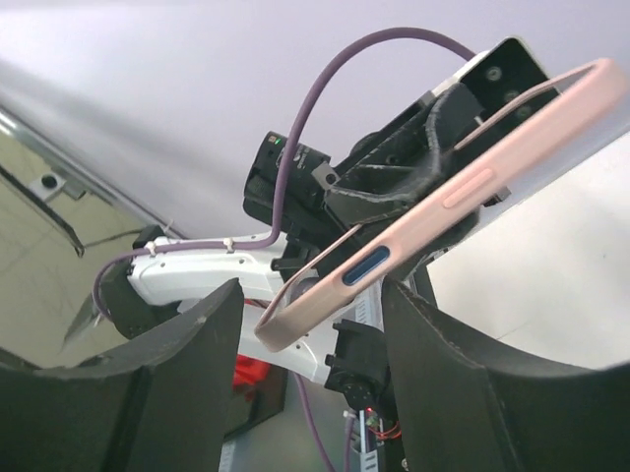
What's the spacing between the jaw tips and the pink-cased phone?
0.111m
